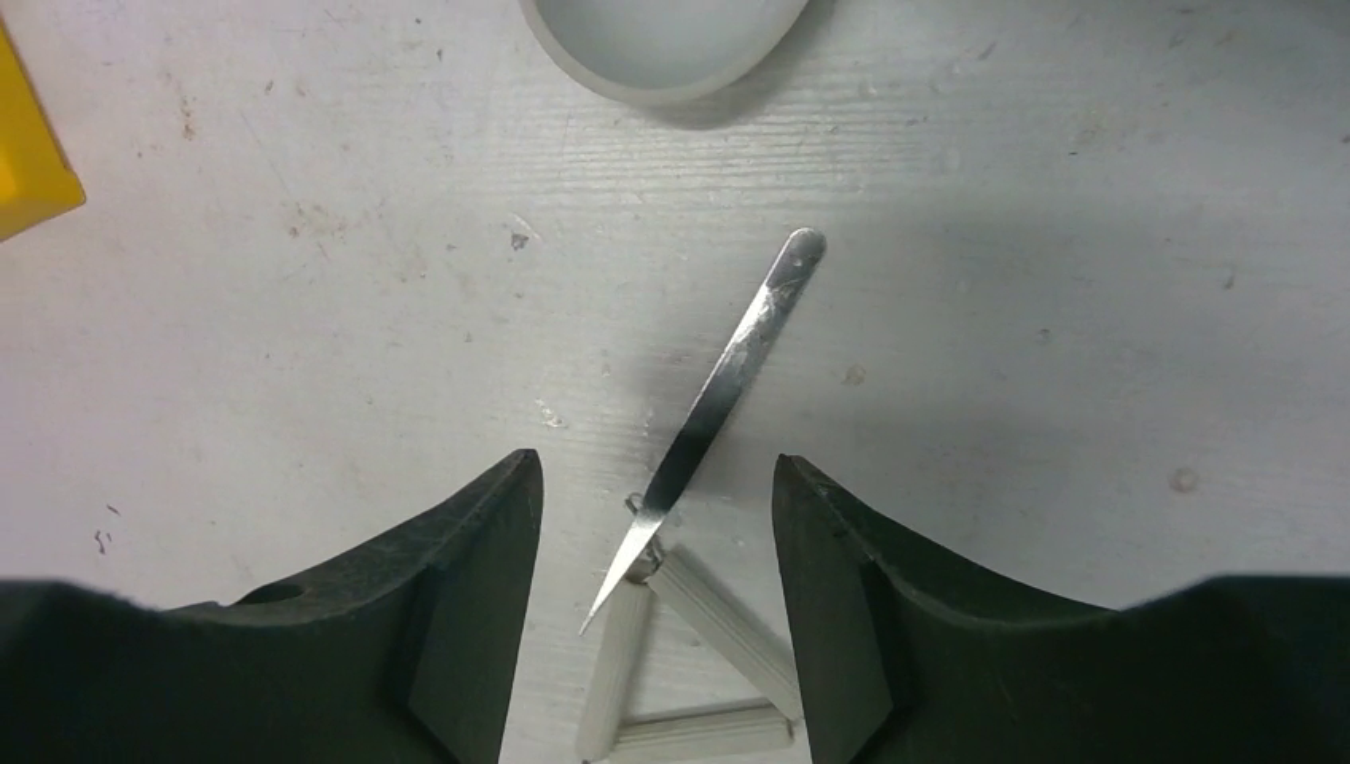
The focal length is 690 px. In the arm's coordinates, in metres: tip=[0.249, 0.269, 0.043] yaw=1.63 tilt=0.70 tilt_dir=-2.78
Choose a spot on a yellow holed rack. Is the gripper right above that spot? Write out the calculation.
Yellow holed rack: at (40, 183)
Going straight down, the gripper lands at: (690, 422)
Offset right in the image ≈ -0.202 m
Offset up in the image ≈ 0.064 m
Image right, in the arm's axes = (cos(yaw), sin(yaw)) = (cos(1.63), sin(1.63)) = (-0.059, 0.998)
Image up, in the arm's axes = (-sin(yaw), cos(yaw)) = (-0.998, -0.059)
Move = offset right * image right + offset up * image up = -0.202 * (-0.059, 0.998) + 0.064 * (-0.998, -0.059) = (-0.052, -0.205) m
Goal = tip + move = (0.249, 0.269) + (-0.052, -0.205) = (0.197, 0.064) m
Length of the move = sqrt((-0.052)^2 + (-0.205)^2) = 0.211 m
Lined up (within 0.02 m)? 0.211 >= 0.02, so no
